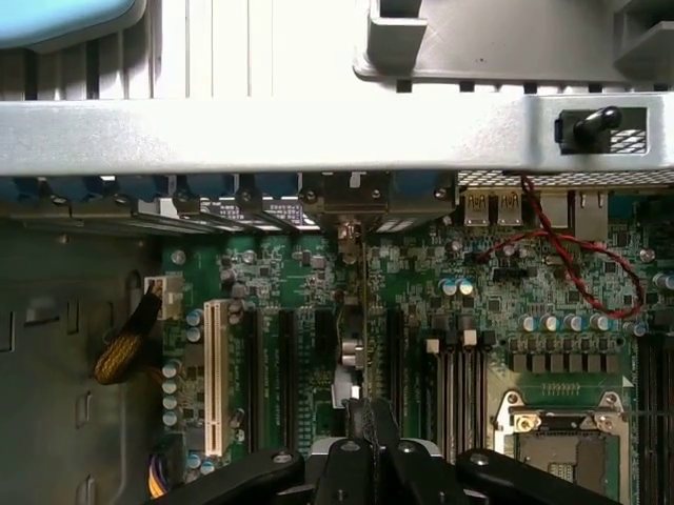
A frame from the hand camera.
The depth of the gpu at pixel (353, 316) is 7 in.
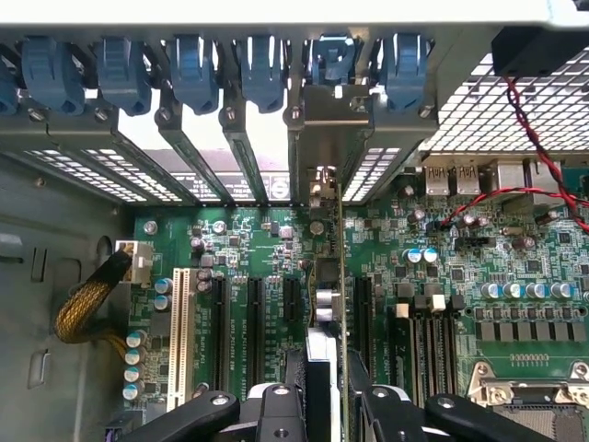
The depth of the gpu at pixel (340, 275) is 6 in.
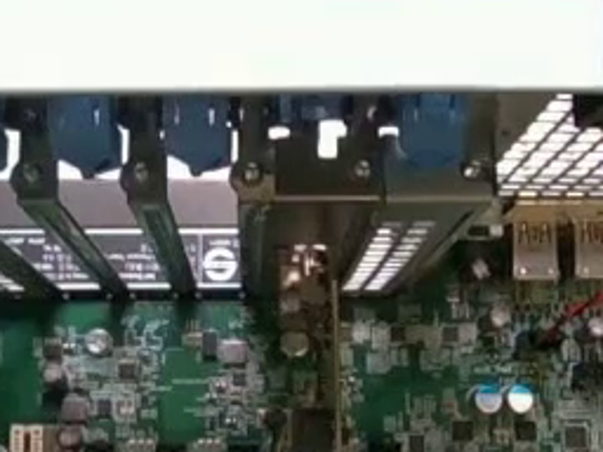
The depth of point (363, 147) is 7 in.
